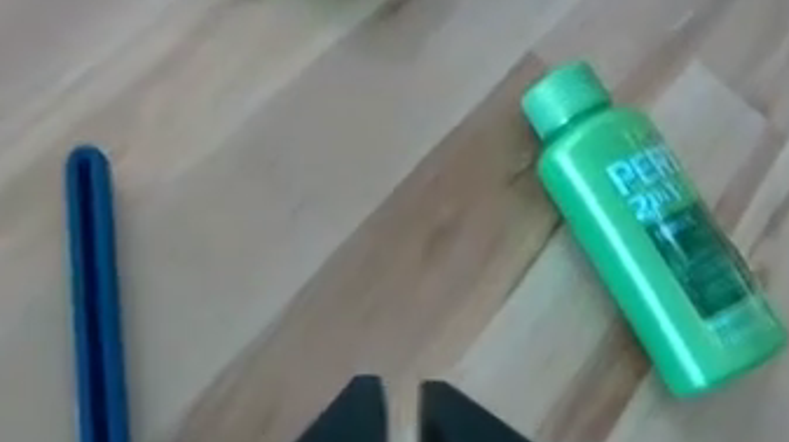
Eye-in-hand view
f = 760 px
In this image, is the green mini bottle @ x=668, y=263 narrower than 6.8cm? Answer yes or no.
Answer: Yes.
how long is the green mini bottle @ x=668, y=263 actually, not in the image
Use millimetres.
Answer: Around 100mm.
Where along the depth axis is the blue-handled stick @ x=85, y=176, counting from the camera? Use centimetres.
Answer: Around 19cm.
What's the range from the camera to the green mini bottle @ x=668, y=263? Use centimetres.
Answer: Around 21cm.
